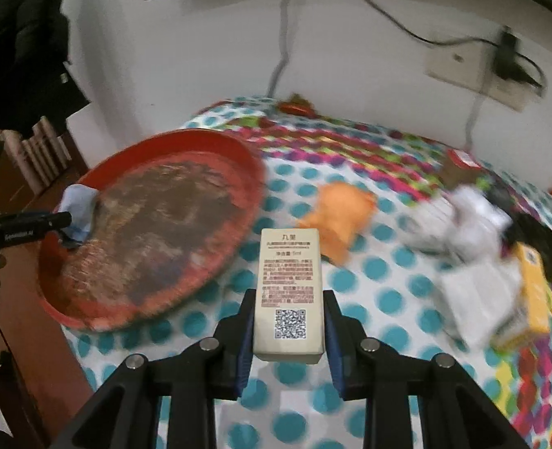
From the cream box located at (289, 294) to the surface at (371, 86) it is 39.5 cm.
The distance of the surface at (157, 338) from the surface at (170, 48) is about 64.6 cm.
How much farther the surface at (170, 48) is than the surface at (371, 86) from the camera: 12.8 cm.
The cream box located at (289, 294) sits 10.6 cm from the camera.
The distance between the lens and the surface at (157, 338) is 18.3 cm.
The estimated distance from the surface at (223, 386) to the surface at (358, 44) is 44.7 cm.
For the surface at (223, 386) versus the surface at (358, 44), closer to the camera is the surface at (223, 386).
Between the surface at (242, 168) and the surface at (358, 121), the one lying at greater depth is the surface at (358, 121).
